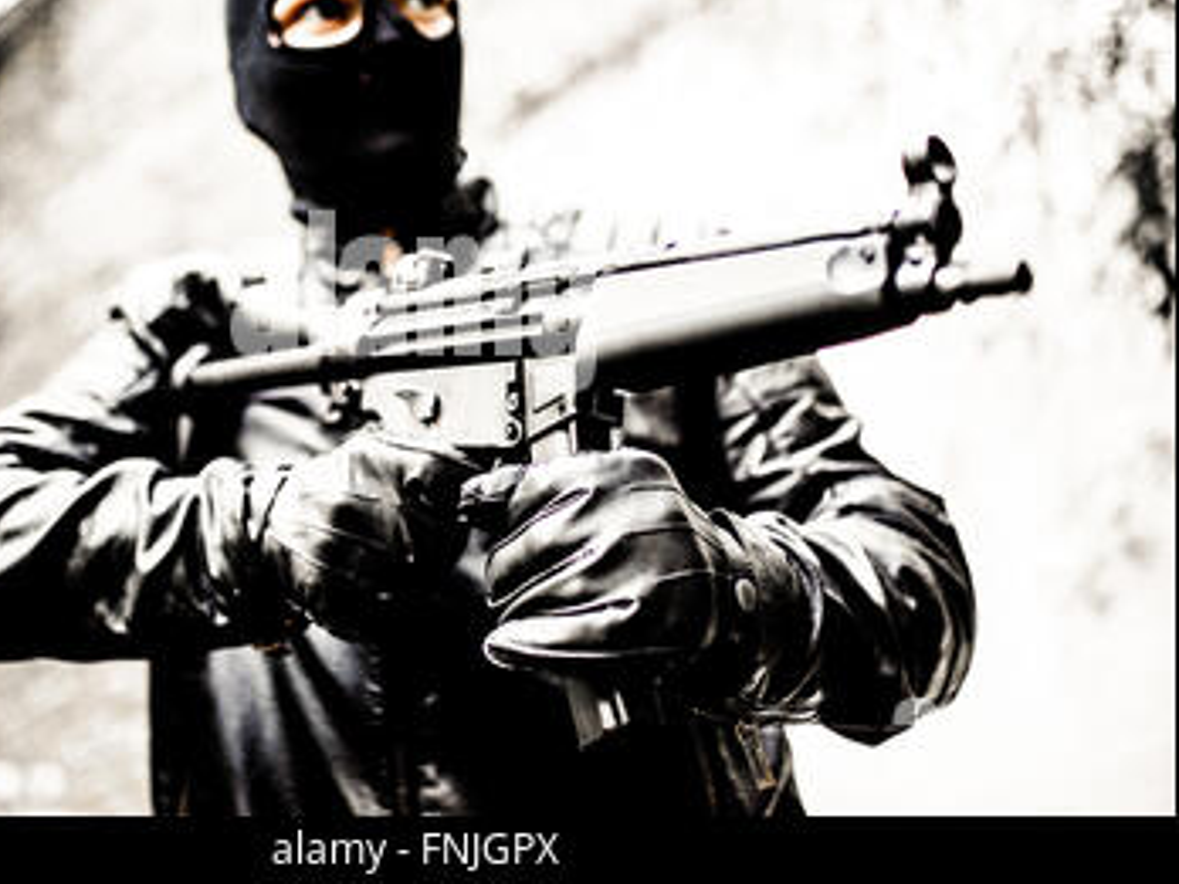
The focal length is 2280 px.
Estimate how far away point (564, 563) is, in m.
1.396
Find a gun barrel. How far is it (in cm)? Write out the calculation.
Position in the image: (984, 279)
Opposite edges: (936, 282), (1031, 276)
Apparent size = √((1031 - 936)² + (282 - 276)²) = 95 px
Actual size ≈ 5.4 cm
Depth = focal length × actual size / apparent size = 2280 × 5.4 / 95 = 129.6 cm
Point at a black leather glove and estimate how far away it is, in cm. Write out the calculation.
Position in the image: (638, 580)
Opposite edges: (462, 516), (814, 635)
Apparent size = √((814 - 462)² + (635 - 516)²) = 372 px
Actual size ≈ 22.7 cm
Depth = focal length × actual size / apparent size = 2280 × 22.7 / 372 = 139.1 cm
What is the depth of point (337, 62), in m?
1.836
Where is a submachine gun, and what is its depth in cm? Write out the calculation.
Position in the image: (608, 337)
Opposite edges: (188, 404), (1021, 262)
Apparent size = √((1021 - 188)² + (404 - 262)²) = 845 px
Actual size ≈ 55.4 cm
Depth = focal length × actual size / apparent size = 2280 × 55.4 / 845 = 149.5 cm
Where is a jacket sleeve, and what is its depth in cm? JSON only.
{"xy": [62, 526], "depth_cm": 161.9}
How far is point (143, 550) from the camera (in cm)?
158.7
